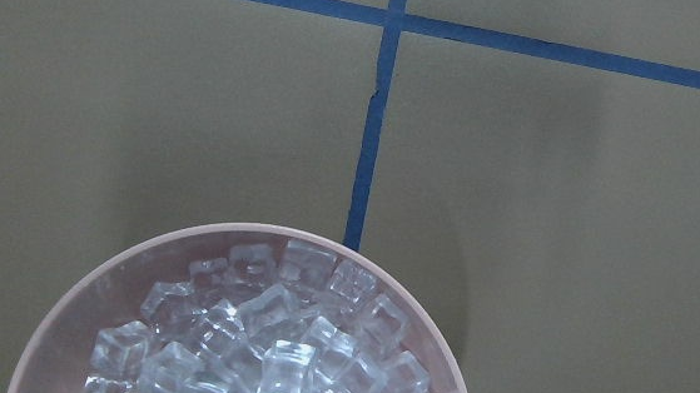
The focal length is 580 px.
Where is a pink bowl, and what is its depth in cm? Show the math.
Position in the image: (89, 303)
Opposite edges: (20, 361), (455, 361)
Size in the image = 455 - 20 = 435 px
Physical size ≈ 18.4 cm
Distance = focal length * physical size / size in the image = 580 * 18.4 / 435 = 24.5 cm
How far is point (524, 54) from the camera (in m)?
0.343
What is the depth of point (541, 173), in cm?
34.5
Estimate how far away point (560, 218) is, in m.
0.346
